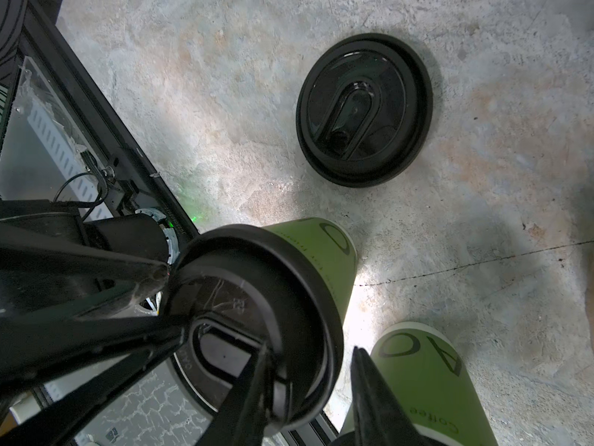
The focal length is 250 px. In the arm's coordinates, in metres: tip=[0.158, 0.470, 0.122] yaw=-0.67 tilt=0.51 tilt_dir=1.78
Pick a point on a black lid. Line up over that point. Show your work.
Black lid: pixel (364, 106)
Spot straight below the gripper: (306, 362)
Gap right in the image ~ 0.004 m
Gap up in the image ~ 0.104 m
Image right, in the arm's axes = (cos(yaw), sin(yaw)) = (cos(-0.67), sin(-0.67)) = (0.784, -0.621)
Image up, in the arm's axes = (-sin(yaw), cos(yaw)) = (0.621, 0.784)
Move = gap right * image right + gap up * image up = 0.004 * (0.784, -0.621) + 0.104 * (0.621, 0.784) = (0.068, 0.079) m
Goal = tip + move = (0.158, 0.470) + (0.068, 0.079) = (0.226, 0.549) m
Distance to move = sqrt(0.068**2 + 0.079**2) = 0.104 m
Already lined up (within 0.02 m)? 0.104 >= 0.02, so no
